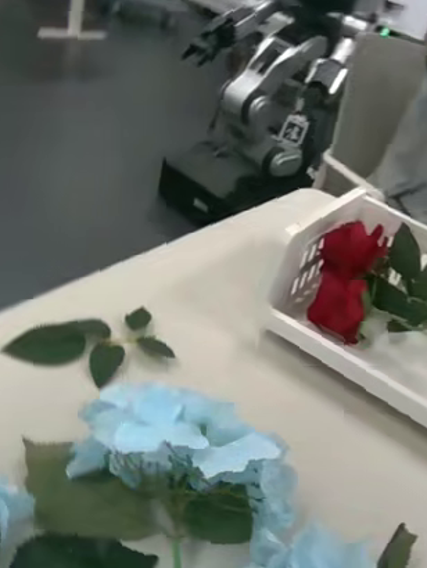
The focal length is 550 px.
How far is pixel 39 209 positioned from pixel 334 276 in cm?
180.0

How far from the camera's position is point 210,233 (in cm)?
79.2

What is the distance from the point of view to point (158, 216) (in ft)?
7.91

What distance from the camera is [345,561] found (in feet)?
1.05

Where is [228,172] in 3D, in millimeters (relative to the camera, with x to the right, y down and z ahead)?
(67, -499, 2488)

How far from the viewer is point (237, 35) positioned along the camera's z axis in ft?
7.16

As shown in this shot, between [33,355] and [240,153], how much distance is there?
2251mm

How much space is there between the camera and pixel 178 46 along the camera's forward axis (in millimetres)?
5003

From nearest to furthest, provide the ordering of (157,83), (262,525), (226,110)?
(262,525), (226,110), (157,83)

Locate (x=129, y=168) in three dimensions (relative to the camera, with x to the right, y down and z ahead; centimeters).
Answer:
(-40.9, -56.3, 272.1)

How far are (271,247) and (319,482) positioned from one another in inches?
16.00

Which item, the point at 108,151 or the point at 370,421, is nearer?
the point at 370,421

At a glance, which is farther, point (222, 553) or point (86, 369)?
point (86, 369)

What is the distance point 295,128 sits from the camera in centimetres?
206.6

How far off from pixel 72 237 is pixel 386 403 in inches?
67.54

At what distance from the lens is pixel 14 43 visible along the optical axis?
3.84 metres

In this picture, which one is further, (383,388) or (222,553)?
(383,388)

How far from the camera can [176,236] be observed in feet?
7.60

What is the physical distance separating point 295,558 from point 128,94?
3618 millimetres

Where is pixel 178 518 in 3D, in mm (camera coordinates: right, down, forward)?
(-27, 180, 403)

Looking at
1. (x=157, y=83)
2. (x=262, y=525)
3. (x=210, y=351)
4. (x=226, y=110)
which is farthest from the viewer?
(x=157, y=83)

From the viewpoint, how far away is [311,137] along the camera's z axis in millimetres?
2165

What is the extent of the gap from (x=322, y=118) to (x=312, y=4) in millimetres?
422
